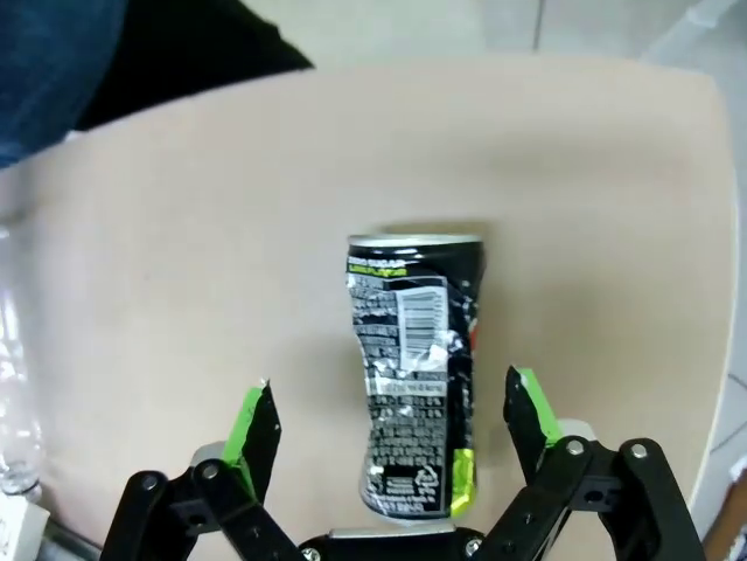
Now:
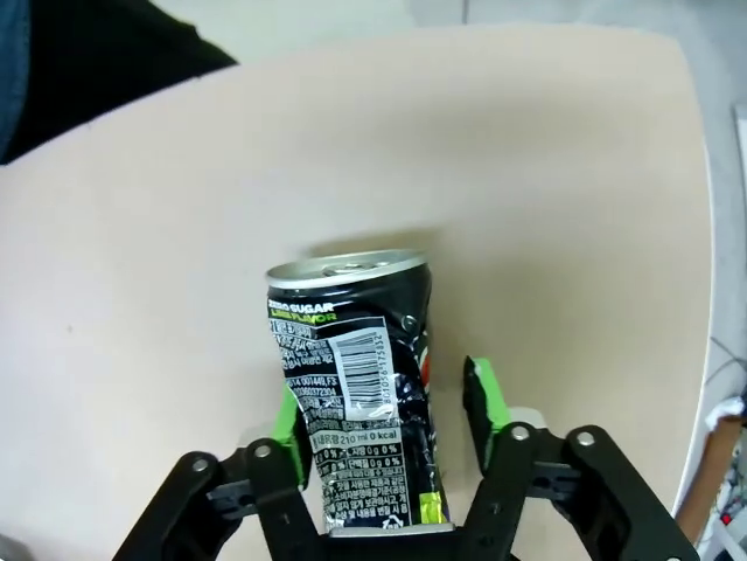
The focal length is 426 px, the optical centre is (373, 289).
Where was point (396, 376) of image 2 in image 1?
[448, 333]
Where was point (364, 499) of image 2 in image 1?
[405, 447]
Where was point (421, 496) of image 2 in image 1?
[456, 451]
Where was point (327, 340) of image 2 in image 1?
[395, 293]
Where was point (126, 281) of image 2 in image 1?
[211, 238]
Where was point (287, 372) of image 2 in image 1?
[356, 319]
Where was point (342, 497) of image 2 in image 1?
[386, 442]
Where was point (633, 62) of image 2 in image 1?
[673, 96]
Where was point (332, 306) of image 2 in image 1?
[403, 263]
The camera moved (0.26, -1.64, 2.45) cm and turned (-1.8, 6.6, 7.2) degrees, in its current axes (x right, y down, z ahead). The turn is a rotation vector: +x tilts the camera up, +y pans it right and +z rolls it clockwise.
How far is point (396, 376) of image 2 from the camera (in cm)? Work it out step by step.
Same point in image 1: (448, 333)
Lens distortion: small
Without the rotation = (448, 333) rotated by (1.8, -6.6, -7.2) degrees = (402, 312)
Shift in y = 312 - 376 = -64 px
Pixels from centre = 312 - 289 = 23 px
Depth = (focal length * move down - pixels from centre * move ahead) / shift = (426 * (-1.64) - 23 * 2.45) / (-64) = (-698.64 - 56.35) / (-64) = -754.99 / (-64) = 11.8 cm
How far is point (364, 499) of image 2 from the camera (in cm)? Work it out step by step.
Same point in image 1: (405, 447)
Lens distortion: too large to triangulate
Depth ≈ 13.0 cm
